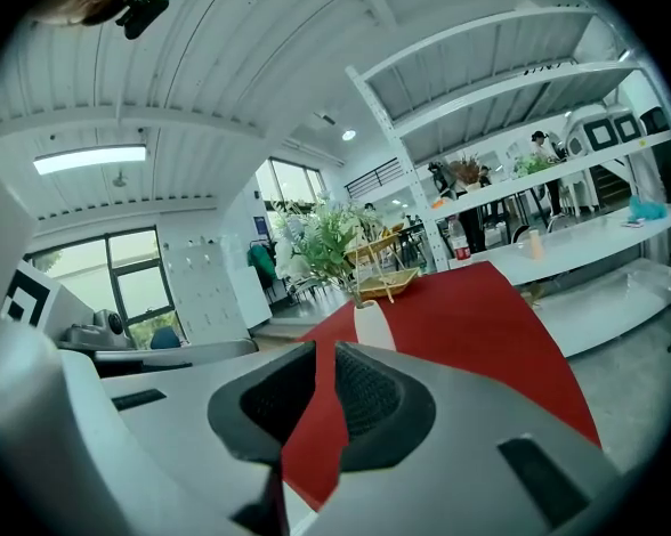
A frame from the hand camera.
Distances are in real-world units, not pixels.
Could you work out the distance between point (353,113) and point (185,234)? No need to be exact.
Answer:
Approx. 5.5 meters
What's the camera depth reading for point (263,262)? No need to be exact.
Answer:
Approx. 3.1 meters
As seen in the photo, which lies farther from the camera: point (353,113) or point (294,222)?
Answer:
Point (353,113)
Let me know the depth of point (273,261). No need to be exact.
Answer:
Approx. 3.3 meters
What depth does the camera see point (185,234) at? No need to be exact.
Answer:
Approx. 2.4 meters
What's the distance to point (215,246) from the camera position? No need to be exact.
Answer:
Approx. 2.4 meters
